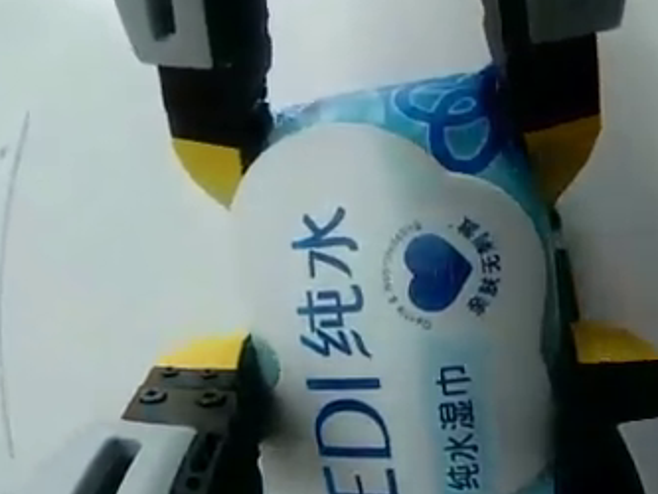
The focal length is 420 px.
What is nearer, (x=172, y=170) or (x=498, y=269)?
(x=498, y=269)

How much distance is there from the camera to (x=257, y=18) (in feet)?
0.29

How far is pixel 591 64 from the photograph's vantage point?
71mm

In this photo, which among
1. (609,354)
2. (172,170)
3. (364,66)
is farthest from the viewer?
(172,170)

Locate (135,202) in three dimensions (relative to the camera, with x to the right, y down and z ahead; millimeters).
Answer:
(-108, -19, 215)

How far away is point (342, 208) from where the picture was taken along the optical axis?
3.75 inches

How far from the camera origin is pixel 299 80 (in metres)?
0.20

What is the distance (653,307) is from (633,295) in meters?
0.01

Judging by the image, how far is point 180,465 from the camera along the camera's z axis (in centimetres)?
6.1

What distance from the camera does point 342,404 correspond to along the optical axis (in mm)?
93

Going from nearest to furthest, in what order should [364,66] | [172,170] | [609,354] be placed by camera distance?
[609,354]
[364,66]
[172,170]

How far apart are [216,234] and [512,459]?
0.505ft

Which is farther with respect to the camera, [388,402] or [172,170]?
[172,170]

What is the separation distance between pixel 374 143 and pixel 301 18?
155 millimetres

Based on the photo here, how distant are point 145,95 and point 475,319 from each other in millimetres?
237

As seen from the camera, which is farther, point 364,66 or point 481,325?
point 364,66

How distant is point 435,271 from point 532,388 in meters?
0.03

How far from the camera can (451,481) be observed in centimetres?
8.3

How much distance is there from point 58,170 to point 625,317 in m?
0.34

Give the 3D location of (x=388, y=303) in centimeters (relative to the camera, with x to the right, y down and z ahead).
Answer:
(1.3, 1.2, 9.1)

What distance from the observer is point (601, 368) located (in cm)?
7.6

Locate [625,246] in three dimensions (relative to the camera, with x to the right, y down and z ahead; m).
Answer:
(0.110, 0.005, 0.130)

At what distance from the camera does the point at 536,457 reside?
0.08 meters
